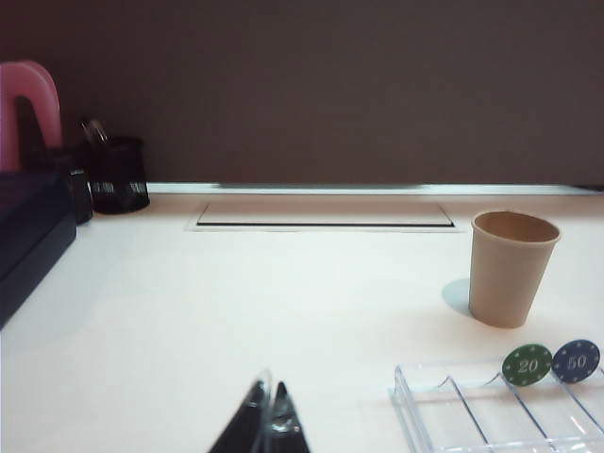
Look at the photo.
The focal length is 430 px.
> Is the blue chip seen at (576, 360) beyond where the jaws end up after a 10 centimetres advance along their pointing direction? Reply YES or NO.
YES
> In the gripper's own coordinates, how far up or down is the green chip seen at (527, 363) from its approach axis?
down: 16.1 centimetres
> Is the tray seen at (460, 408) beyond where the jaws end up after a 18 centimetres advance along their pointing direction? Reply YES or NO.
NO
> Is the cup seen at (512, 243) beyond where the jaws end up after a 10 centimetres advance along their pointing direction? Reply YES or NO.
YES
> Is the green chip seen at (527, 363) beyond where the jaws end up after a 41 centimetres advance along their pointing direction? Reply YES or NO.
NO
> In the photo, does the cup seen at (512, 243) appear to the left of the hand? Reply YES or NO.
NO
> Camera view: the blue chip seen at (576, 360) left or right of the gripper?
right
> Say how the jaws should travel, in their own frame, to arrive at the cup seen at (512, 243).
right: 17.2 centimetres / down: 10.1 centimetres / forward: 23.7 centimetres
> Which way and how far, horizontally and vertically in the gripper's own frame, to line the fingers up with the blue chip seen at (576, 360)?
right: 20.6 centimetres / down: 16.3 centimetres
